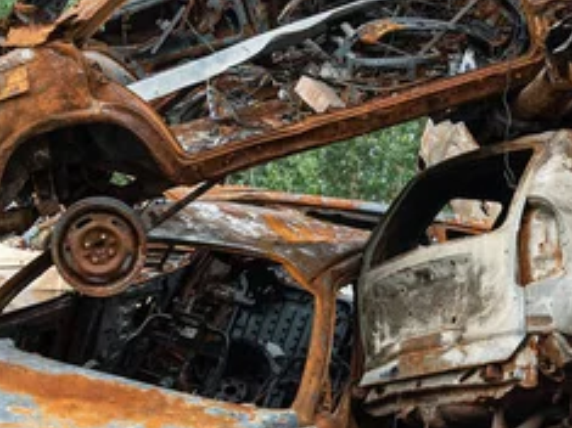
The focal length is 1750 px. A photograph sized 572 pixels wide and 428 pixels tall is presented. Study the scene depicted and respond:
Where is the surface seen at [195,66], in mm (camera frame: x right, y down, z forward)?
(-463, -762, 9133)

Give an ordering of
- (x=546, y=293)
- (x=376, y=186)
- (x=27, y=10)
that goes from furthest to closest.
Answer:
1. (x=376, y=186)
2. (x=27, y=10)
3. (x=546, y=293)

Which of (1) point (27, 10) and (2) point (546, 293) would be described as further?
(1) point (27, 10)

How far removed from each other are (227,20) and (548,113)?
202cm

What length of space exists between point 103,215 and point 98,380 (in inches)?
31.9

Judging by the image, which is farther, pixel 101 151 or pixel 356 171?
pixel 356 171

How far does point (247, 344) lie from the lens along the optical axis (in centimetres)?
969

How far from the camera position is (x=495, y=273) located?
26.9 ft

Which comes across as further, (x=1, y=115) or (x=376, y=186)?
(x=376, y=186)

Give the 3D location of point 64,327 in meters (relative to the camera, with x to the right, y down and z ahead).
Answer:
(-1.23, 0.63, 9.86)

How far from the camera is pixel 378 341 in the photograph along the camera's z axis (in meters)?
8.83

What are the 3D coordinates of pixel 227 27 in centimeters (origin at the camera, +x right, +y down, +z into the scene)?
(-33, -106, 1000)

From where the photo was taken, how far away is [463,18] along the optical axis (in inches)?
370

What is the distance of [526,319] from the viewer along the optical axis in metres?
7.87

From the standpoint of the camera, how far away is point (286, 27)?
9.20m

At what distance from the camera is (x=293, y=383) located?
9.43 meters

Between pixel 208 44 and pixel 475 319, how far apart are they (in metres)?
2.51

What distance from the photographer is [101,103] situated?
8.78 meters

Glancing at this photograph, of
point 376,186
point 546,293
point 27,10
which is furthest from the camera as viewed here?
point 376,186

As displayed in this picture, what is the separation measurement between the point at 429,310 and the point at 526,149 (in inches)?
36.7

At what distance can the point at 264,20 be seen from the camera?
9853mm

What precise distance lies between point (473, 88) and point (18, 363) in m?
2.69

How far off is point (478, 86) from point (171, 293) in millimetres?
2091
